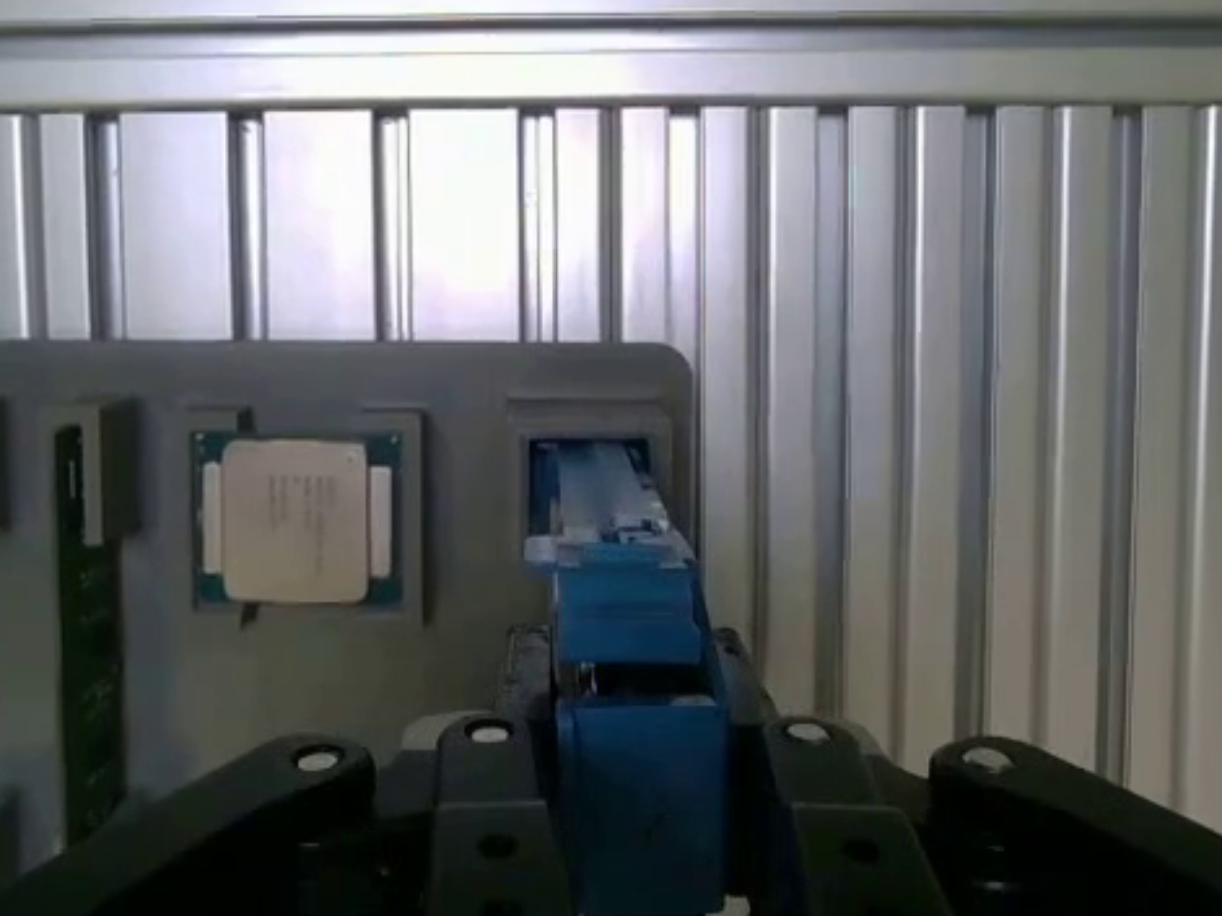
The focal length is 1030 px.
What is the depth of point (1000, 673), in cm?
28.3
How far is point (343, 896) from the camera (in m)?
0.096
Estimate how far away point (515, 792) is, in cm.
9.3
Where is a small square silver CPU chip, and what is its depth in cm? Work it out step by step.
Pixel: (291, 494)
Opposite edges: (294, 442), (294, 603)
Apparent size = 603 - 442 = 161 px
Physical size ≈ 4.2 cm
Distance = focal length · physical size / apparent size = 1030 · 4.2 / 161 = 26.9 cm
